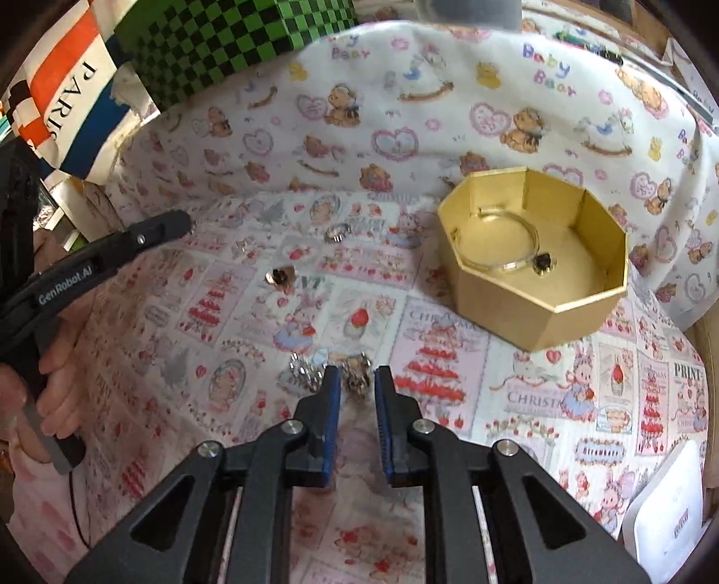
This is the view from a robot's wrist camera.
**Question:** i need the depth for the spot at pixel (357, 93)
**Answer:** 151 mm

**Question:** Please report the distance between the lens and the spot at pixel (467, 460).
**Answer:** 66 mm

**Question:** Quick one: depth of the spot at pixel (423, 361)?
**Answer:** 142 mm

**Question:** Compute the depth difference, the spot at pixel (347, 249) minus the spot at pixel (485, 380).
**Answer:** 68 mm

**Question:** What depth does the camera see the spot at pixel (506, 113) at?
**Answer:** 126 mm

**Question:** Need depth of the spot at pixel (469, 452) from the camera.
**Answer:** 70 mm

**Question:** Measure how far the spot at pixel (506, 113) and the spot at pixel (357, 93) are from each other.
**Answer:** 101 mm

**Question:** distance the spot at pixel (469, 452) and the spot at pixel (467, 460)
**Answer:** 4 mm

